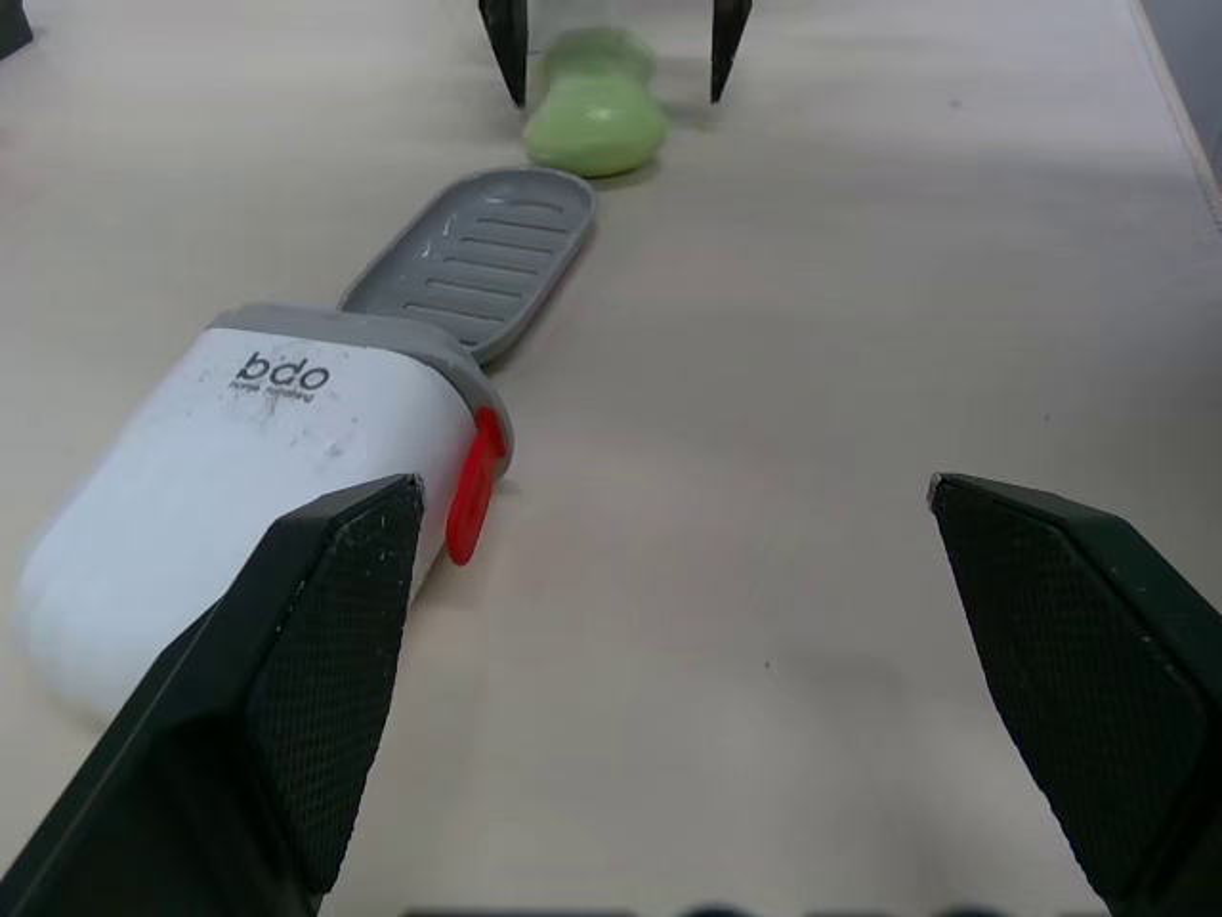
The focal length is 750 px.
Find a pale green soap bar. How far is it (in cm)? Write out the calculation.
Pixel: (600, 125)
Endpoints: (547, 88), (666, 119)
Apparent size = √((666 − 547)² + (119 − 88)²) = 123 px
Physical size ≈ 4.2 cm
Distance from the camera = focal length × physical size ÷ apparent size = 750 × 4.2 ÷ 123 = 25.6 cm
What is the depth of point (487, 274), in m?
0.223
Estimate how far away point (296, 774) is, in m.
0.064
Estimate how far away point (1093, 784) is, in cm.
7.0
